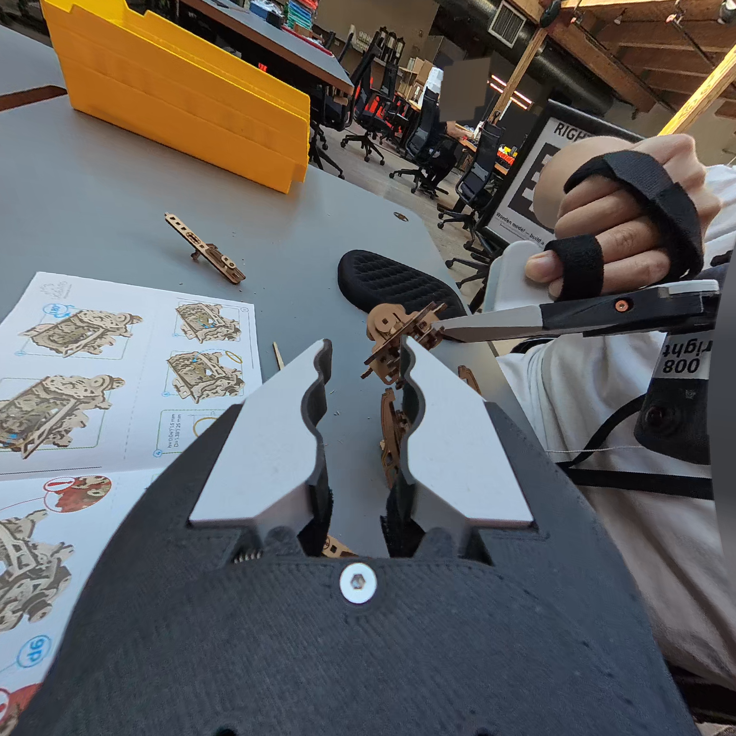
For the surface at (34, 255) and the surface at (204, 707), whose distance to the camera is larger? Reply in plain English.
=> That's the surface at (34, 255).
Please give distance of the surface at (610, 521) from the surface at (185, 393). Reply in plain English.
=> Around 14.2 inches, point to point.
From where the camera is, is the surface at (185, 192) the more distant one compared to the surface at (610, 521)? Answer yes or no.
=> yes
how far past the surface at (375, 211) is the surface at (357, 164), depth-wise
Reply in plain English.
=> I'd say 134.6 inches.
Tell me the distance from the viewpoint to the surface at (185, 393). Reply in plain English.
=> I'd say 7.5 inches.
